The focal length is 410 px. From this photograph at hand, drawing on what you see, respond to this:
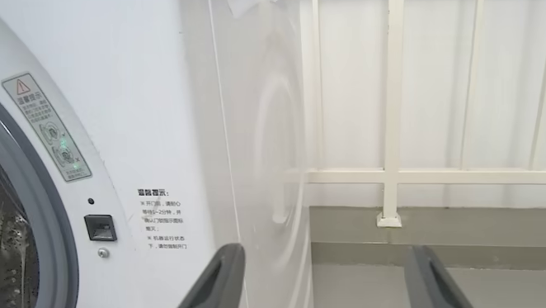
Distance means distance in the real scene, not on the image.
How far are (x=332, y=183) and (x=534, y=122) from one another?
0.563m

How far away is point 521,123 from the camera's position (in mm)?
1036

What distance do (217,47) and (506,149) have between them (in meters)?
1.028

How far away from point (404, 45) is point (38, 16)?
94.0cm

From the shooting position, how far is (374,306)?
2.901 feet

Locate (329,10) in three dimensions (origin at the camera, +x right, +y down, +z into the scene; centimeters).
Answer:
(13.9, -35.8, 103.3)

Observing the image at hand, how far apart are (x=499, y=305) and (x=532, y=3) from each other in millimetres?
731

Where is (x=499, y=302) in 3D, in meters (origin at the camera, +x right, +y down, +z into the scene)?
(0.525, 0.345, 0.871)

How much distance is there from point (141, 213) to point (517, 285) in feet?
3.227

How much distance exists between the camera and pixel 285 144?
502 mm

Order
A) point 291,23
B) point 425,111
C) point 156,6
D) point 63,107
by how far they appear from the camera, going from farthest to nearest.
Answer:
point 425,111 → point 291,23 → point 63,107 → point 156,6

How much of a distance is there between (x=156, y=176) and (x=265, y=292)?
0.631 feet

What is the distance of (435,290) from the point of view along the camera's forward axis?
0.079 m

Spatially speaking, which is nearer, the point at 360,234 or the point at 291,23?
the point at 291,23

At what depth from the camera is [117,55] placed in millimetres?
258

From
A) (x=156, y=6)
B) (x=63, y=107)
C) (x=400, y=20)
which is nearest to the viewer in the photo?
(x=156, y=6)

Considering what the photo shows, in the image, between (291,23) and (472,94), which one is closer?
(291,23)

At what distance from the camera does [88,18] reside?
0.256m

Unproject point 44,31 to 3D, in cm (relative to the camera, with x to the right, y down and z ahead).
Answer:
(-14.1, -7.5, 26.4)

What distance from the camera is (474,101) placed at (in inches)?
41.12

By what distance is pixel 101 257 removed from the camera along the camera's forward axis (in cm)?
32.3

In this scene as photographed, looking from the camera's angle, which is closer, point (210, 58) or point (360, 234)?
point (210, 58)

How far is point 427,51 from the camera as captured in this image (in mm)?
1039
